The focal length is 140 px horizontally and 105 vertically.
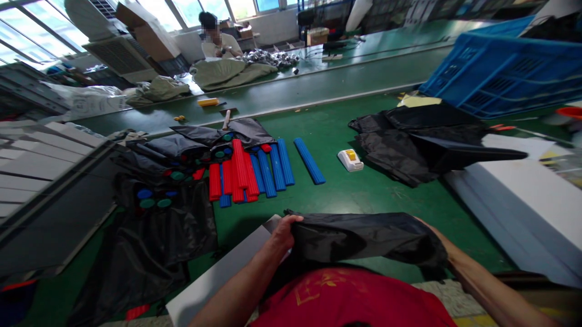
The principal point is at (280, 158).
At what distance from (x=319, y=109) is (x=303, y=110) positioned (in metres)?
0.102

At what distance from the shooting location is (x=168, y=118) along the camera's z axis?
1.082 metres

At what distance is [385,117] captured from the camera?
693mm

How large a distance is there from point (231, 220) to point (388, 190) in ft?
1.910

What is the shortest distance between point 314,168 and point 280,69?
1607mm

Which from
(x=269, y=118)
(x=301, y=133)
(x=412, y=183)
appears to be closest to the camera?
(x=412, y=183)

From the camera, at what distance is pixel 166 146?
602mm

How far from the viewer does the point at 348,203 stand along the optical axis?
483 mm

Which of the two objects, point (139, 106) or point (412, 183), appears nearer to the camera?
point (412, 183)

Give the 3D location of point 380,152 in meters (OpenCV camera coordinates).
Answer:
(0.382, -0.033, 0.535)

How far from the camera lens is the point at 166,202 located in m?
0.488

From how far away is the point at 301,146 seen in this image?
0.646 m

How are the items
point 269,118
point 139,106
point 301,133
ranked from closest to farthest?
point 301,133
point 269,118
point 139,106

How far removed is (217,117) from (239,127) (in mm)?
402

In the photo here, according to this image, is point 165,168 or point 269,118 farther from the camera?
point 269,118

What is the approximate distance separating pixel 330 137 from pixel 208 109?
3.273 feet

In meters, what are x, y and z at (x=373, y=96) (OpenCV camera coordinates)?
(0.585, -0.530, 0.884)

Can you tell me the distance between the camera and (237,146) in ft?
2.030

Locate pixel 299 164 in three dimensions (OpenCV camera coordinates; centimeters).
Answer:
(7.9, 3.1, 61.4)

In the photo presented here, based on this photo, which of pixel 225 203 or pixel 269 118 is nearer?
pixel 225 203

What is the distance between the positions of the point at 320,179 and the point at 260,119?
643mm

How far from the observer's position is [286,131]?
2.547 feet

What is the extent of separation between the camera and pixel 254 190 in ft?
1.653
